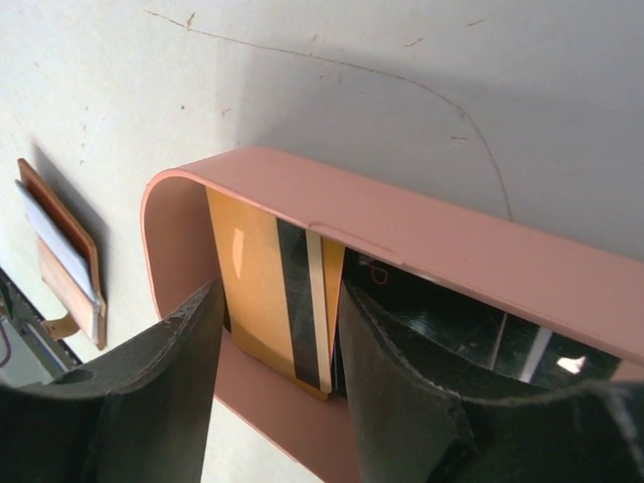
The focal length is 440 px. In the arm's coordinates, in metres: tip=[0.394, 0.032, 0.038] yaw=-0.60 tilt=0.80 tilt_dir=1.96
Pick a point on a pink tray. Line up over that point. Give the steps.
Pink tray: pixel (459, 242)
Spot straight below the gripper: (297, 279)
Offset right in the image ≈ 0.052 m
Offset up in the image ≈ 0.034 m
Image right, in the arm's axes = (cos(yaw), sin(yaw)) = (cos(-0.60), sin(-0.60)) = (0.825, -0.565)
Image up, in the arm's axes = (-sin(yaw), cos(yaw)) = (0.565, 0.825)
Move = offset right · image right + offset up · image up = 0.052 · (0.825, -0.565) + 0.034 · (0.565, 0.825) = (0.062, -0.001) m
Target = tip + move = (0.394, 0.032) + (0.062, -0.001) = (0.456, 0.031) m
Length of the move = √(0.062² + (-0.001)²) = 0.062 m
Lined up before moving (within 0.02 m)? 0.062 ≥ 0.02, so no
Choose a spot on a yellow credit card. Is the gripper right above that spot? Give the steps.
Yellow credit card: pixel (258, 272)
Spot straight below the gripper: (297, 279)
Offset right in the image ≈ -0.017 m
Offset up in the image ≈ -0.003 m
Image right, in the arm's axes = (cos(yaw), sin(yaw)) = (cos(-0.60), sin(-0.60)) = (0.825, -0.565)
Image up, in the arm's axes = (-sin(yaw), cos(yaw)) = (0.565, 0.825)
Move = offset right · image right + offset up · image up = -0.017 · (0.825, -0.565) + (-0.003) · (0.565, 0.825) = (-0.016, 0.007) m
Target = tip + move = (0.394, 0.032) + (-0.016, 0.007) = (0.378, 0.039) m
Length of the move = √((-0.016)² + 0.007²) = 0.017 m
Lined up (within 0.02 m)? 0.017 < 0.02, so yes
